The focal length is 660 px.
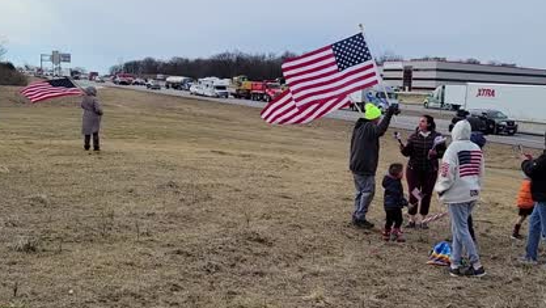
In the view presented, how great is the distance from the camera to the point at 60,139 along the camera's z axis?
2041 cm

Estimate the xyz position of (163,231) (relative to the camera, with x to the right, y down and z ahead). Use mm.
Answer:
(-1354, 954, 8214)

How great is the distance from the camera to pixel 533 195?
7836 millimetres

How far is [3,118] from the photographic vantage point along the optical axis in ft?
97.6

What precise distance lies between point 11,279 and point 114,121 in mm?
26591

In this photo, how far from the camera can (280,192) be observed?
39.3 ft

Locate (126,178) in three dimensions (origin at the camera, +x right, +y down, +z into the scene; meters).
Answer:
(-2.62, 0.45, 12.00)

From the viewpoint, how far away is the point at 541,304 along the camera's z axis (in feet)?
20.8

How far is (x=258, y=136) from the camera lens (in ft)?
99.0

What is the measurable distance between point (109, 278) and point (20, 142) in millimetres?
13093

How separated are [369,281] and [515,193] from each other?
9.24m

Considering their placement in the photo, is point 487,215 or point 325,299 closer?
point 325,299

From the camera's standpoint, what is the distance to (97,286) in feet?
19.7

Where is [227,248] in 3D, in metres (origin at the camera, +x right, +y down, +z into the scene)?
(-0.52, 1.08, 7.61)

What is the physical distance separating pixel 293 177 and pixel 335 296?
26.6 feet

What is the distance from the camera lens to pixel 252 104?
69.6 m

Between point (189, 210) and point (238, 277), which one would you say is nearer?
point (238, 277)

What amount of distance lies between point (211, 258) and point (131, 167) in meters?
6.86

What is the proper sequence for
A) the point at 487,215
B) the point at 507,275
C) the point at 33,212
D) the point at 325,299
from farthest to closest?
1. the point at 487,215
2. the point at 33,212
3. the point at 507,275
4. the point at 325,299

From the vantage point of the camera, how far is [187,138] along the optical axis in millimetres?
25295

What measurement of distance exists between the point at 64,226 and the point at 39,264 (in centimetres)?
163

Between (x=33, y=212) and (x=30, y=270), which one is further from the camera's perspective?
(x=33, y=212)

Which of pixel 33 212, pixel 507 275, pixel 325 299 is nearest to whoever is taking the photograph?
pixel 325 299
